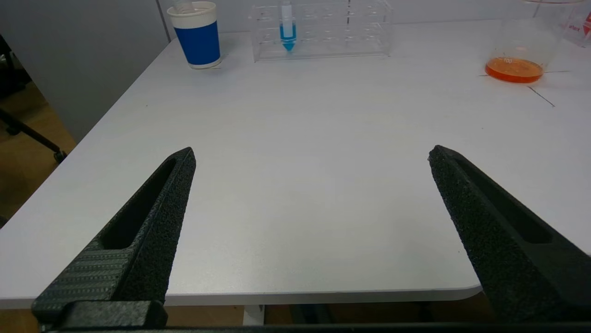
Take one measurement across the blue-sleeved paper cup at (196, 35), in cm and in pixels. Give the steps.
Real size ≈ 6.5 cm
Endpoints: (179, 40), (217, 30)
Size in the image = √((217 - 179)² + (40 - 30)²) = 39 px
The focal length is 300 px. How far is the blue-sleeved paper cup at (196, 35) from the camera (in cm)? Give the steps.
Depth = focal length · real size / size in the image = 300 · 6.5 / 39 = 50.0 cm
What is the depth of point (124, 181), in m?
0.313
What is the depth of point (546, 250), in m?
0.071
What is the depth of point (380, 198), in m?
0.277
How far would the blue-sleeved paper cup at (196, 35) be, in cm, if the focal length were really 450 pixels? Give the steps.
Depth = focal length · real size / size in the image = 450 · 6.5 / 39 = 75.0 cm
